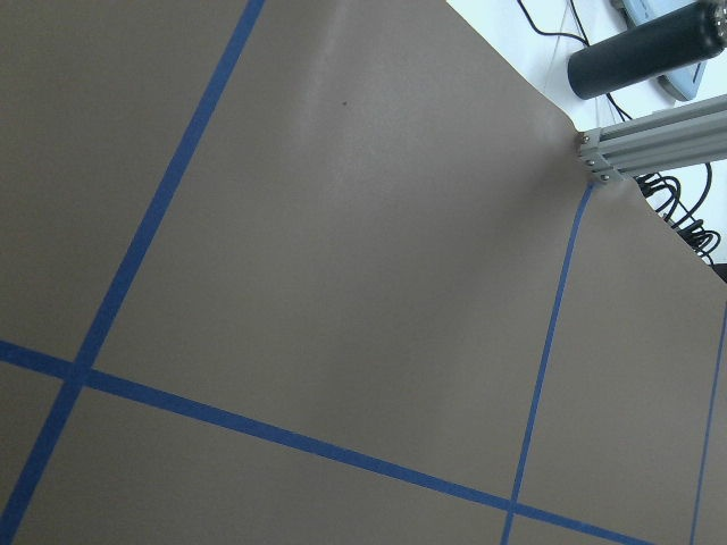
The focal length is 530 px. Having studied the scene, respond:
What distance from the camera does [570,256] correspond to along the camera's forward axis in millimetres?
570

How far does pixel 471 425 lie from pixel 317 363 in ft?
0.57

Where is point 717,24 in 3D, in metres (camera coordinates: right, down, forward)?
(0.415, -0.294, 0.614)

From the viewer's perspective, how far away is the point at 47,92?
293mm

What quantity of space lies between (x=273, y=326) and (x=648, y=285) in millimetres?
513

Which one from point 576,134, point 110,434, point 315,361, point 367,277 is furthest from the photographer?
point 576,134

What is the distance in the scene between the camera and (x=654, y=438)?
2.165ft

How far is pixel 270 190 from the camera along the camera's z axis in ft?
1.21

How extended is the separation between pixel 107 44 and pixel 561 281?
0.46 m

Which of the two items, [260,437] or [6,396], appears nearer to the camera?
[6,396]

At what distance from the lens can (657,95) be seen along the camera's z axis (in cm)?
92.0

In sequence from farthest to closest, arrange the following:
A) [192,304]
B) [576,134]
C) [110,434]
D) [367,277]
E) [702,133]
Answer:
[576,134]
[702,133]
[367,277]
[192,304]
[110,434]

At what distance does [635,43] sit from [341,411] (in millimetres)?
622

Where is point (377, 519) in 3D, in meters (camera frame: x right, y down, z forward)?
(0.011, 0.191, 0.411)

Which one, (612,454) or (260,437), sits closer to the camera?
(260,437)

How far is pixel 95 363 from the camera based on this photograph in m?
0.30

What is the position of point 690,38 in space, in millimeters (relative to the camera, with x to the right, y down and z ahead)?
(395, -286, 633)

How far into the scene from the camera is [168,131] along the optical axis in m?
0.33

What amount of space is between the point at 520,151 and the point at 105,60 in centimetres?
37.8

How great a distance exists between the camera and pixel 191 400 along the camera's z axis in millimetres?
333

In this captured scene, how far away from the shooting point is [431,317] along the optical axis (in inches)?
17.76

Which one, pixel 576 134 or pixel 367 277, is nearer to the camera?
pixel 367 277

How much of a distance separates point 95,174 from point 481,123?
337 millimetres
